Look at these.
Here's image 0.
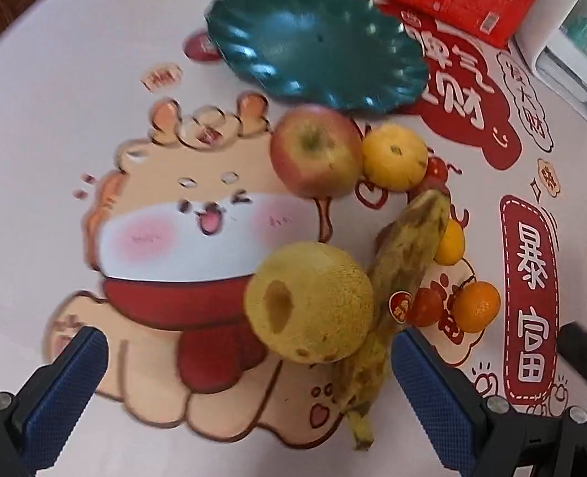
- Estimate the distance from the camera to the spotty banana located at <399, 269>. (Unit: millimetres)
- 192 mm
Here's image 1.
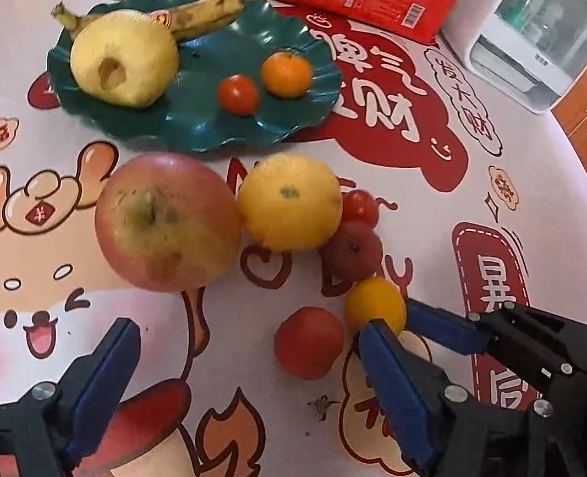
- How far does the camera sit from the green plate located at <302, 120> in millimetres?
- 223 mm
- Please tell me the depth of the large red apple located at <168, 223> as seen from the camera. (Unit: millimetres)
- 123 mm
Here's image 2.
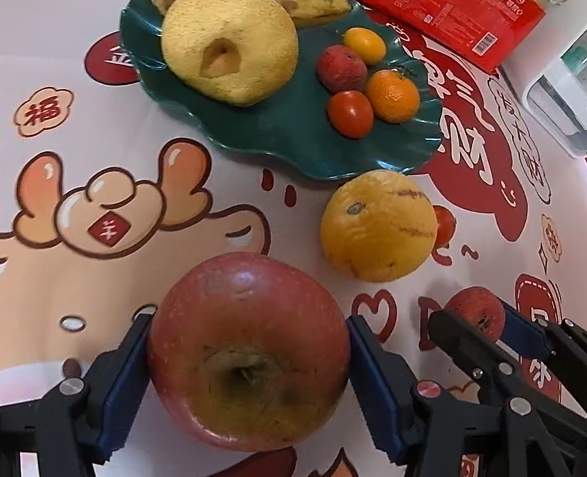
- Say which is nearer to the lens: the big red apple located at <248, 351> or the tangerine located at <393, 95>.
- the big red apple
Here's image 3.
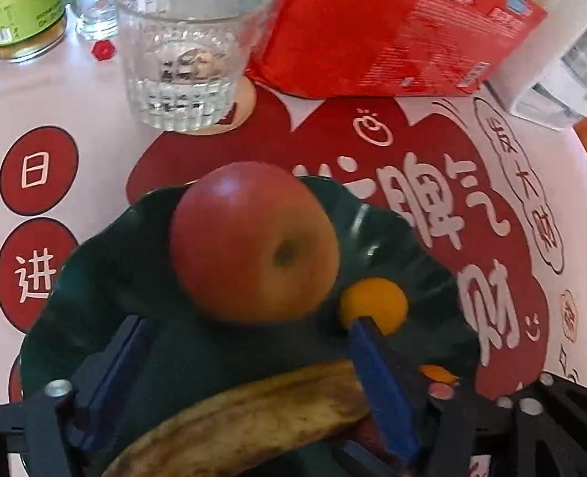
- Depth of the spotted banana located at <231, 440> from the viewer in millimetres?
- 108 mm
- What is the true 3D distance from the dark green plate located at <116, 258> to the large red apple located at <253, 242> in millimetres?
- 70 mm
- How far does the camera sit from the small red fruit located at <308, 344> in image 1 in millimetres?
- 145 mm
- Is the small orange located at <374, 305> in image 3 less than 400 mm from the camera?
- yes
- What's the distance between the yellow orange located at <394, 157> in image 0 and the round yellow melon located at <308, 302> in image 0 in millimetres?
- 131 mm
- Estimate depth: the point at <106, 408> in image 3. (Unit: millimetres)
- 67 mm
